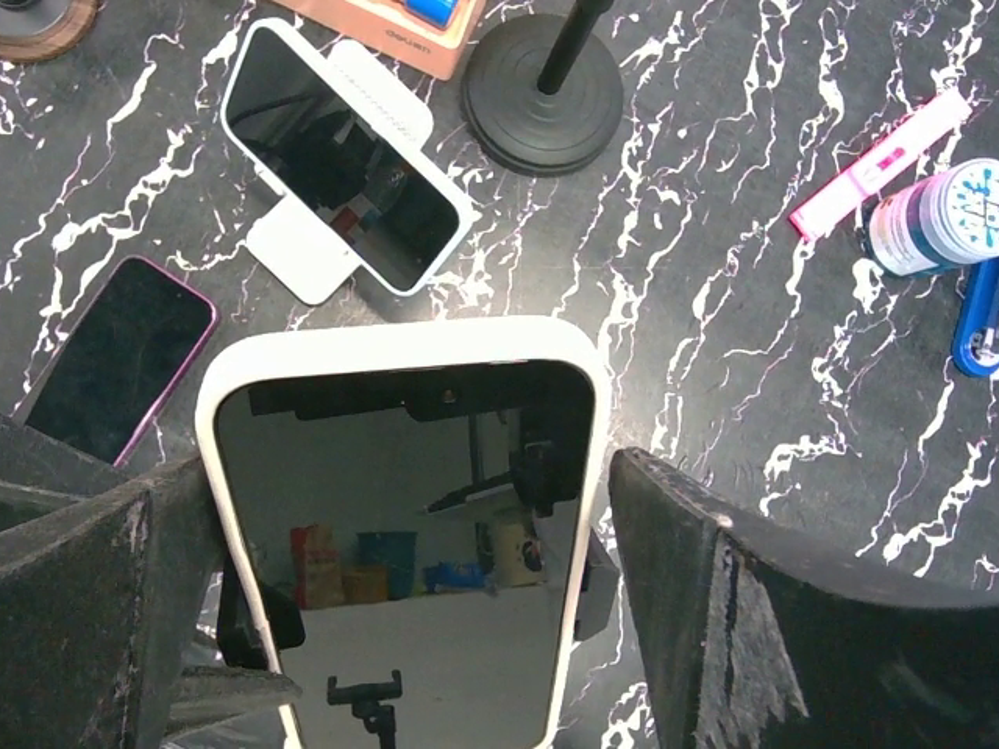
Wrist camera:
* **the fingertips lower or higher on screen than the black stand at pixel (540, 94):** lower
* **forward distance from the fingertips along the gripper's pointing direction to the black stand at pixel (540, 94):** 35.3 centimeters
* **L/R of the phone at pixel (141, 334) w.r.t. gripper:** left
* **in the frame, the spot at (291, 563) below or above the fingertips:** below
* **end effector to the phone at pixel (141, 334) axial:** 21.8 centimeters
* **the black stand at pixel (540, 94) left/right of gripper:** right
